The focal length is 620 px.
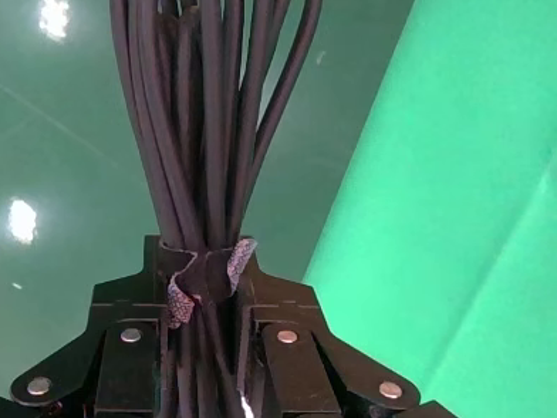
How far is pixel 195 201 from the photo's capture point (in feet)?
0.468

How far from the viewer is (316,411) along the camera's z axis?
0.102 meters

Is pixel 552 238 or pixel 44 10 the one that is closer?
pixel 552 238

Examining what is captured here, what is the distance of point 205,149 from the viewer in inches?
5.50

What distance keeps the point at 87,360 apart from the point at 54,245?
0.621m

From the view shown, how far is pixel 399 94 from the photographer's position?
0.437 metres

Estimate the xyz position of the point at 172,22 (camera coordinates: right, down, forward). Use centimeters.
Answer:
(-2.3, -4.1, 13.5)

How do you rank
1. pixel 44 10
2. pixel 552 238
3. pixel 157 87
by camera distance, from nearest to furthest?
pixel 157 87 → pixel 552 238 → pixel 44 10

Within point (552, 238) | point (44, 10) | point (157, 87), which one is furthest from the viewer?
point (44, 10)

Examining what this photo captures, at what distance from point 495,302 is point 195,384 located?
324 millimetres

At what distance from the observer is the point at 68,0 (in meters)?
0.594

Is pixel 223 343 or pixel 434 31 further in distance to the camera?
pixel 434 31

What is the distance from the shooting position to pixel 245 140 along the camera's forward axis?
5.64 inches

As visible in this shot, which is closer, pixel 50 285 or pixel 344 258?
pixel 344 258

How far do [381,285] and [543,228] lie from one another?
4.49 inches

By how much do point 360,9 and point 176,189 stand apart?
1.101 ft

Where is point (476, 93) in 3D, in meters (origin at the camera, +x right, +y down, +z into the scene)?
(0.118, -0.070, 0.411)

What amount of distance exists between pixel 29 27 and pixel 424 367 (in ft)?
1.676

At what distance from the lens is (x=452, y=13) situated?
41.0cm

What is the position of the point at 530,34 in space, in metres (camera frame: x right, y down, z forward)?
(0.141, -0.099, 0.391)

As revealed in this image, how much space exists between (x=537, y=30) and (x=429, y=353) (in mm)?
219

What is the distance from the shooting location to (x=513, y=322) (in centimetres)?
42.6

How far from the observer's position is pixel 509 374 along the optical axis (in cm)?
43.4
